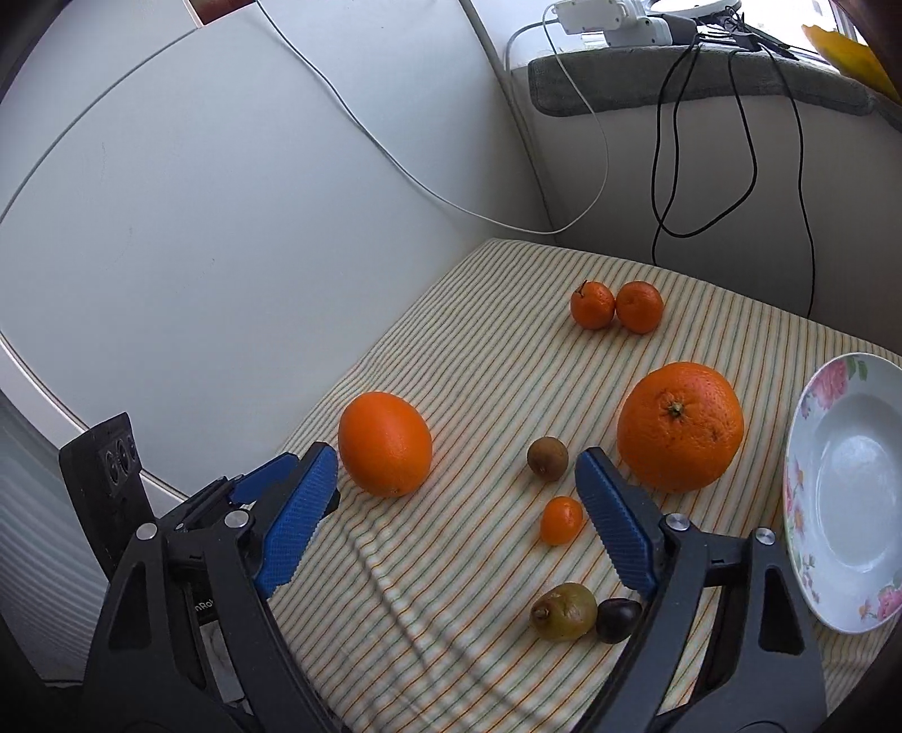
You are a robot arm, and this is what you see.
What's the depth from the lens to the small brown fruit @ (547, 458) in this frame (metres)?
roughly 0.199 metres
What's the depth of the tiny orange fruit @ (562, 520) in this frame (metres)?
roughly 0.170 metres
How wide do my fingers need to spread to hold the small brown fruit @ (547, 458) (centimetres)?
roughly 2.6 centimetres
